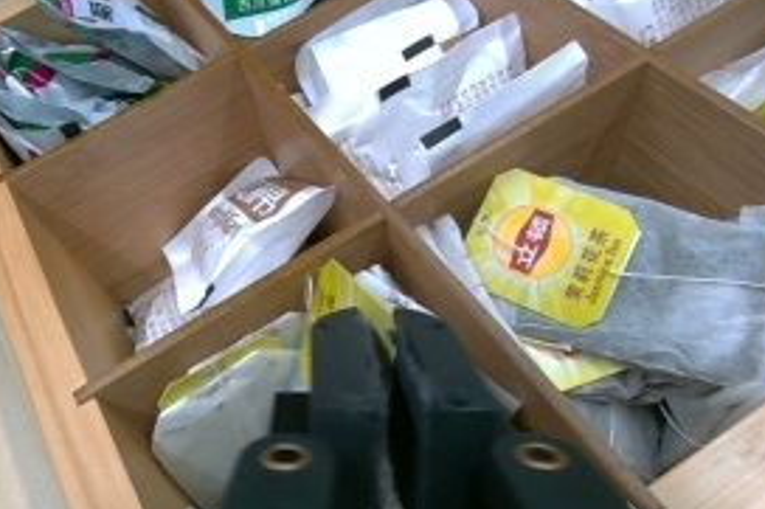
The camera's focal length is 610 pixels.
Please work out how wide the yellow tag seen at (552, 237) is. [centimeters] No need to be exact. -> 3 centimeters.
